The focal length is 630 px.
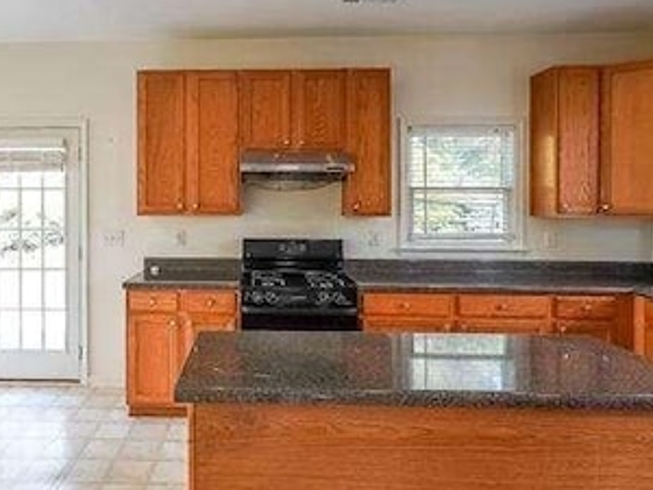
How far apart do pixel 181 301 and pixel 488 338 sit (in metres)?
2.26

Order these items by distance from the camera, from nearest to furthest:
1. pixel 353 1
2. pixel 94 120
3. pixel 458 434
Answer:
pixel 458 434
pixel 353 1
pixel 94 120

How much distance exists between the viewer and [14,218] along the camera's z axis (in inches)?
179

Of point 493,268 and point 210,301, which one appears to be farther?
point 493,268

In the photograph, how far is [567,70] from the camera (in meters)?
4.40

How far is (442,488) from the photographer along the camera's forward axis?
174 cm

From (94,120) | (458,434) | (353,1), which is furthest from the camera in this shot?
(94,120)

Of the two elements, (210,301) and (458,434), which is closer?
(458,434)

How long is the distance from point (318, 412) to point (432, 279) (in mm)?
2936

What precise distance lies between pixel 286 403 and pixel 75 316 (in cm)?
349

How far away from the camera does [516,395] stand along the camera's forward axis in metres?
1.73

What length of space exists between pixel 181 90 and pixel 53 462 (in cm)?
250

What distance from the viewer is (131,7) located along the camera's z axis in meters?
3.67

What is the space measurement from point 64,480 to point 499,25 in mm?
3968

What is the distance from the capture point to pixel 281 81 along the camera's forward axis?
4299mm

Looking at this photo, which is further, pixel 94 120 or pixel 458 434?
pixel 94 120

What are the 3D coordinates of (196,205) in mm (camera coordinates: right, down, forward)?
(-933, -280, 4324)

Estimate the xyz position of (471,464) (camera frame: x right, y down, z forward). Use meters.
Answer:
(0.35, 0.56, 1.74)

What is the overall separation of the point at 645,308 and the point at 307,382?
305cm

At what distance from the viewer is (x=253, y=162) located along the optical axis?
4157 mm

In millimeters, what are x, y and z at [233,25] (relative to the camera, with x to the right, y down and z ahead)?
(-651, -1517, 4186)

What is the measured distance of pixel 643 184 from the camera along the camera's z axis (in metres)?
4.29

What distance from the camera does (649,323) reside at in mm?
4099
